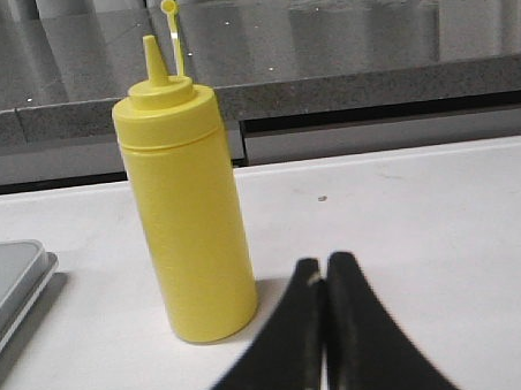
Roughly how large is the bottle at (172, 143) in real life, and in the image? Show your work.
Actual size ≈ 19.8 cm
Edges: (144, 37), (225, 336)
Size in pixels = √((225 − 144)² + (336 − 37)²) = 310 px
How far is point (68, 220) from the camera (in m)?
0.56
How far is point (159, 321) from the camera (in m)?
0.40
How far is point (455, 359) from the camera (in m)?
0.34
